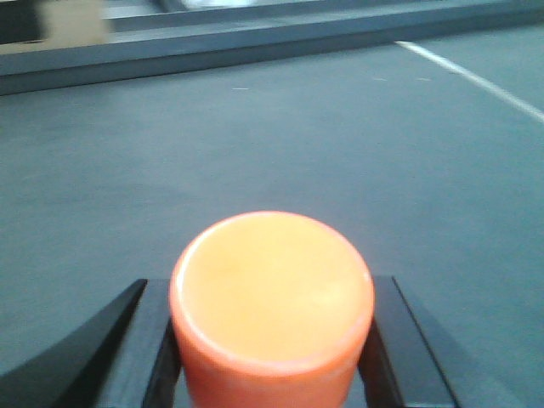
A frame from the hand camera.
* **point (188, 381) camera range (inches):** 3.9
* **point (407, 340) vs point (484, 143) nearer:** point (407, 340)
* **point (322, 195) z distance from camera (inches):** 23.7
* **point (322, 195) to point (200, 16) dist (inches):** 25.5
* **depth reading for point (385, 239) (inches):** 21.2
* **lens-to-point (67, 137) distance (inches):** 27.7
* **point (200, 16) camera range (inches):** 40.5
